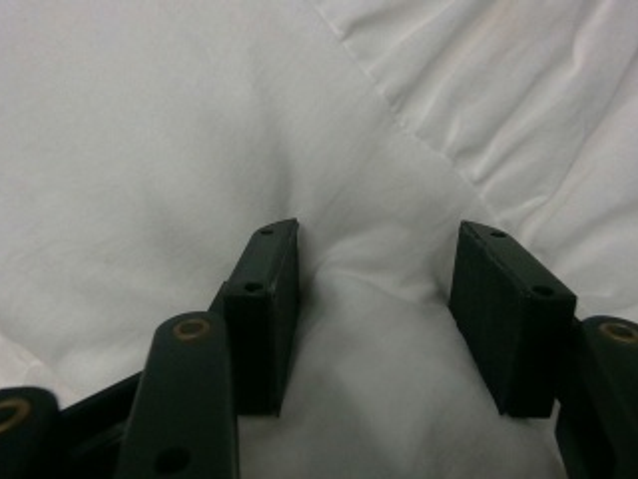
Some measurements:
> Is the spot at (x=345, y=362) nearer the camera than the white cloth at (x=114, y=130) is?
yes
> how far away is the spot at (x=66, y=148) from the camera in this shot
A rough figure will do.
0.14 m
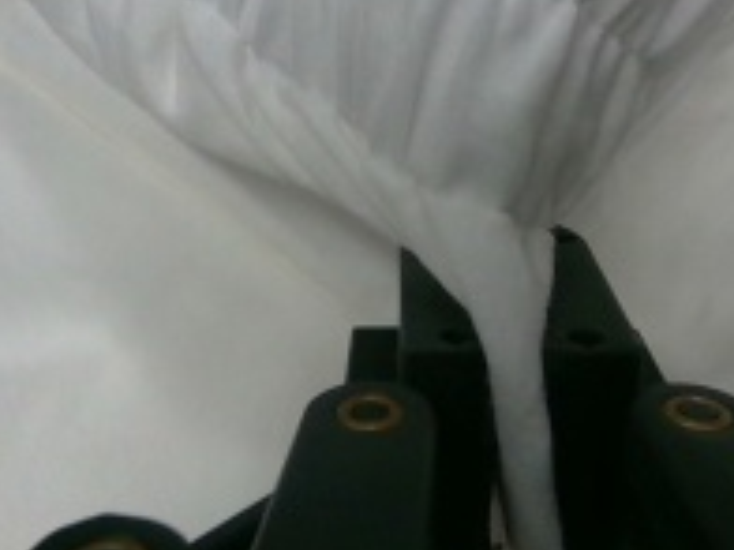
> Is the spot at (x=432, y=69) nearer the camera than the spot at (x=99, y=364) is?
yes
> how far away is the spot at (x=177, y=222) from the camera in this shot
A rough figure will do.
0.17 m
